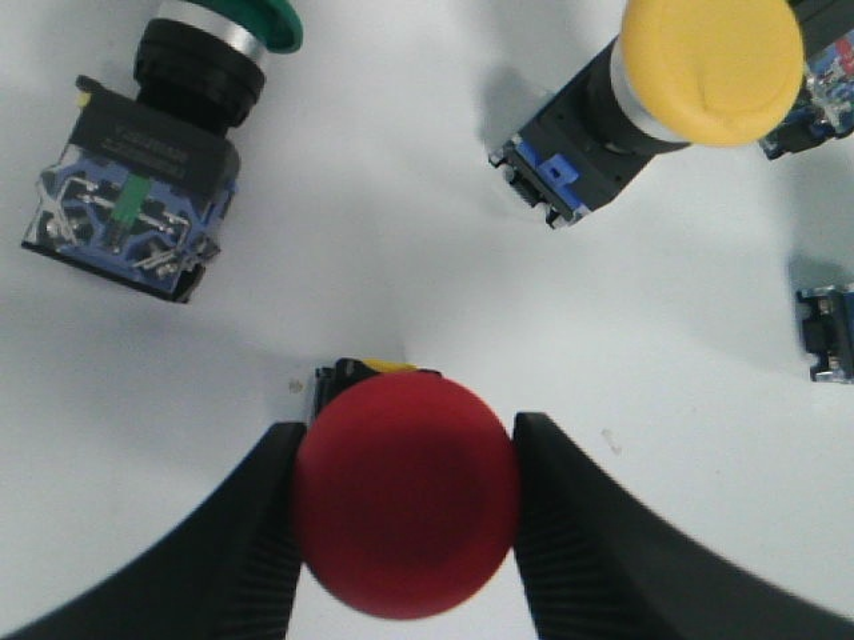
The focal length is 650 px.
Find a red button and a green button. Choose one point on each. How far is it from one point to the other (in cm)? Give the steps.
Red button: pixel (404, 512), depth: about 9.6 cm
Green button: pixel (159, 162), depth: about 15.9 cm
Difference across the image: about 8.8 cm
Depth difference = 15.9 - 9.6 = 6.3 cm
Total distance = sqrt(difference across the image^2 + depth difference^2) = sqrt(8.8^2 + 6.3^2) = 10.8 cm
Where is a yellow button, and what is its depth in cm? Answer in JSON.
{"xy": [709, 67], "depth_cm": 12.7}
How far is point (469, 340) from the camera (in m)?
0.204
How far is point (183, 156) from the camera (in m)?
0.161
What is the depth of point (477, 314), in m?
0.205
